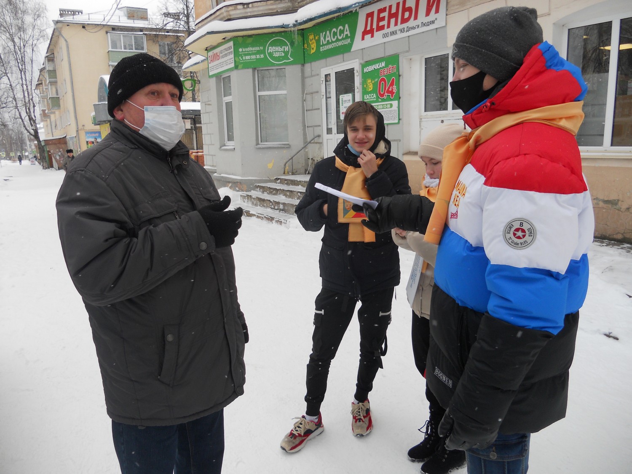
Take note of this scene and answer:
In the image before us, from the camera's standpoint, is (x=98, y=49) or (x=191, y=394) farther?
(x=98, y=49)

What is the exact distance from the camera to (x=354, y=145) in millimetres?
2457

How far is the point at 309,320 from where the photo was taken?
156 inches

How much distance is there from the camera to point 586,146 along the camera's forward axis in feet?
18.0

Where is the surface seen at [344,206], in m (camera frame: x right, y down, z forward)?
(0.16, -0.18, 2.41)

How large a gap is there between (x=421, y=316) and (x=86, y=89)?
36532mm

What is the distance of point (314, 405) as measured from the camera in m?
2.45

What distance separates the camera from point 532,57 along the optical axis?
1157 mm

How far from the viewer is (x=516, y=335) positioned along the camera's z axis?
1104 millimetres

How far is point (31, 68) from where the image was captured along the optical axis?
34812 mm

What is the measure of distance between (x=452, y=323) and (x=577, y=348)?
255 centimetres

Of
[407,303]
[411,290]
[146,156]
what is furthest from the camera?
[407,303]

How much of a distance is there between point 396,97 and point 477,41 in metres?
6.63

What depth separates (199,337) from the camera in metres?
1.60

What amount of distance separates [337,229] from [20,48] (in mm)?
42640

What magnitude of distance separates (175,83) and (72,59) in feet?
122

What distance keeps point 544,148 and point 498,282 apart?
0.37 metres

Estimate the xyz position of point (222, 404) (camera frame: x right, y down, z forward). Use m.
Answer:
(-0.39, 0.69, 1.70)

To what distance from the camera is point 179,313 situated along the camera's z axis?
1532mm

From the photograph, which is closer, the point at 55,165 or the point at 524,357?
the point at 524,357

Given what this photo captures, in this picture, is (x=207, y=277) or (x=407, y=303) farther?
(x=407, y=303)

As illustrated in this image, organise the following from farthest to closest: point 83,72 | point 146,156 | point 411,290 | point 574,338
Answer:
point 83,72
point 411,290
point 146,156
point 574,338

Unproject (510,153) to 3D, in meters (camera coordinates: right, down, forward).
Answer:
(0.52, -0.22, 1.10)
